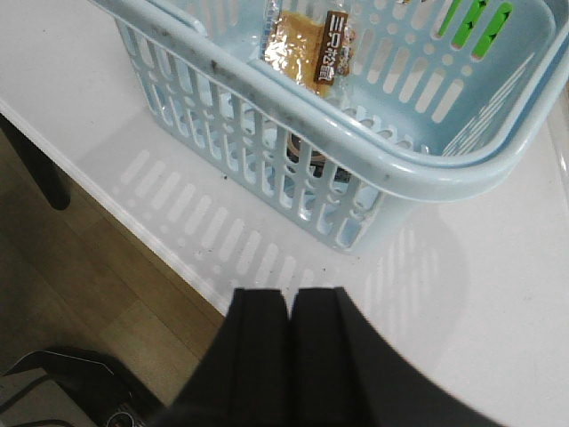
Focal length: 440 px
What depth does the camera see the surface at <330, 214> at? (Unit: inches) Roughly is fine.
14
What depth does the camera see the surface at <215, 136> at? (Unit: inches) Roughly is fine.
14
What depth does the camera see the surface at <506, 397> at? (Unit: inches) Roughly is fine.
14
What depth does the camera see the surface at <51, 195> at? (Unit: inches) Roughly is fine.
42
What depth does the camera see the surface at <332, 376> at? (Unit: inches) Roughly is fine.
3
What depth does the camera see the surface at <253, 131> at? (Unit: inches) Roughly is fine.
12
